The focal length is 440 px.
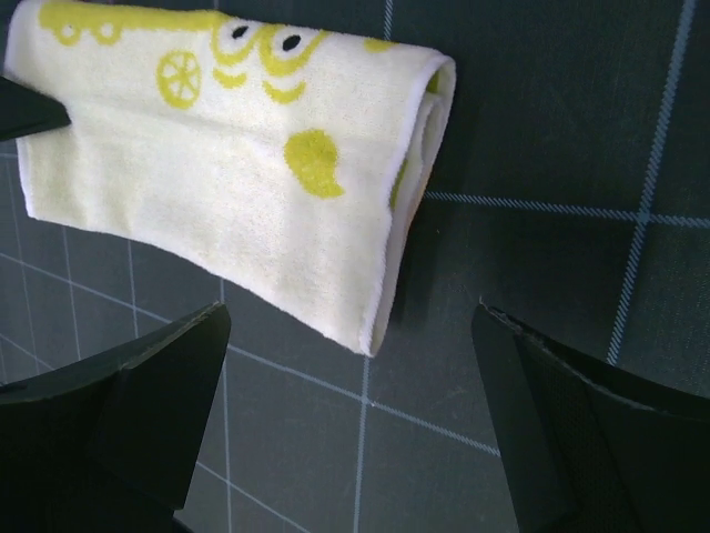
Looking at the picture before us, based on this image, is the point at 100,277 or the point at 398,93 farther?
the point at 100,277

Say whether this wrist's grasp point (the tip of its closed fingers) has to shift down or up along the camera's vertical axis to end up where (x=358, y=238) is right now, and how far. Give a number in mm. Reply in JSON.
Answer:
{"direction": "up", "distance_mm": 30}

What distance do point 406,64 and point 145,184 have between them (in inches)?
6.36

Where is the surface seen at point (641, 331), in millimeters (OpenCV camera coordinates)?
(100, 23, 151)

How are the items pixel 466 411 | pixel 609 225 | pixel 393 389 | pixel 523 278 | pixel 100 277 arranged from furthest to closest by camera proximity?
pixel 100 277
pixel 393 389
pixel 466 411
pixel 523 278
pixel 609 225

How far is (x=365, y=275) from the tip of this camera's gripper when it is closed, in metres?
0.037

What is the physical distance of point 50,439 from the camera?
0.064m

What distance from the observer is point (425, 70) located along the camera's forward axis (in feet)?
0.510

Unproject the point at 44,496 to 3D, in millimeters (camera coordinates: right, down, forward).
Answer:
(-49, 36, 68)

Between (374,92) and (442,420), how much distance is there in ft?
0.483

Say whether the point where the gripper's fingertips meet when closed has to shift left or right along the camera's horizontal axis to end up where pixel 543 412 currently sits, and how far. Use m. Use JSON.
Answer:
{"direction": "right", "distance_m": 0.045}

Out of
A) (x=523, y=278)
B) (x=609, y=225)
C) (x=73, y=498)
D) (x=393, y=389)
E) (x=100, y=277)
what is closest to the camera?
(x=73, y=498)

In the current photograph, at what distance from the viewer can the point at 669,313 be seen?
0.478 ft

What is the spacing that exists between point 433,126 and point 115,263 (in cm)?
28.5

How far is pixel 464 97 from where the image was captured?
0.559 ft

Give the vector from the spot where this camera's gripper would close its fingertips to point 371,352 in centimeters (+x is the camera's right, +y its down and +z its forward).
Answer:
(0.9, 2.0, 4.2)

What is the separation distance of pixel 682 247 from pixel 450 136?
0.090m

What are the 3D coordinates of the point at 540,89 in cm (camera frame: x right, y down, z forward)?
(6.6, -6.3, 15.5)

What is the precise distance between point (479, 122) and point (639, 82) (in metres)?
0.053

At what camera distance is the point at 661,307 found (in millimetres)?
147

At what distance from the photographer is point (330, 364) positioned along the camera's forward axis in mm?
236

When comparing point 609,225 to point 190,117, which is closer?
point 609,225

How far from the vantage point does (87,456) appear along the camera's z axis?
0.073m

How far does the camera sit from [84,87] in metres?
0.238

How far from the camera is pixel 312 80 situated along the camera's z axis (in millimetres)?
177

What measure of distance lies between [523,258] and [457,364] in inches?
2.23

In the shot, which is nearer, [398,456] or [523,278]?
[523,278]
